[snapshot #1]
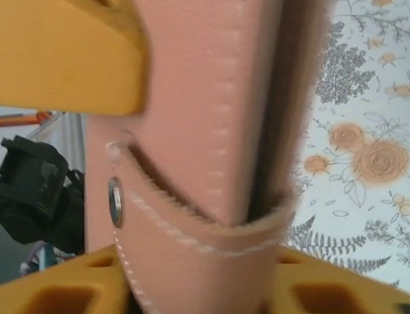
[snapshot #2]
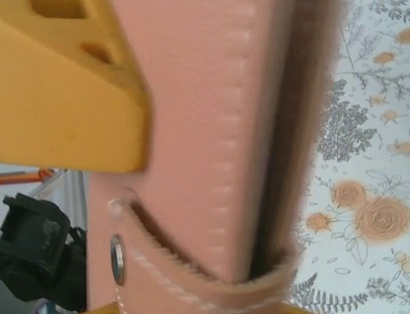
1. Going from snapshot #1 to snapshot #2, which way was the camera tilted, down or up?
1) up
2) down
1) up
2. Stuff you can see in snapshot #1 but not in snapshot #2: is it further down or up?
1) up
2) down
2) down
